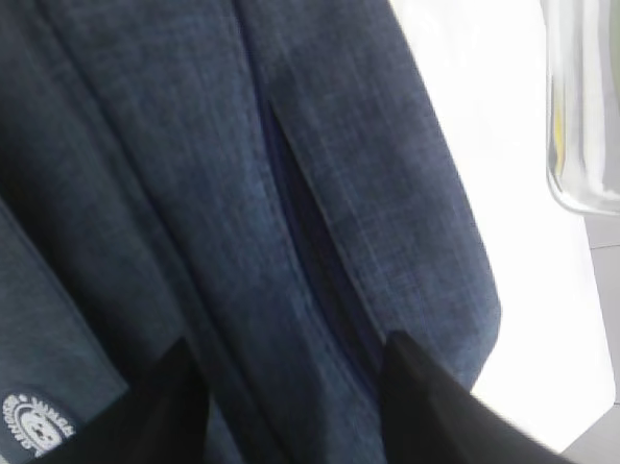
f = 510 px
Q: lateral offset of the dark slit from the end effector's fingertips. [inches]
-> right 0.1 inches
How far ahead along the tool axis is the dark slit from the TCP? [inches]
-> 0.3 inches
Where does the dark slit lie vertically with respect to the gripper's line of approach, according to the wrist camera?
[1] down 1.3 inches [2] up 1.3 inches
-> 2
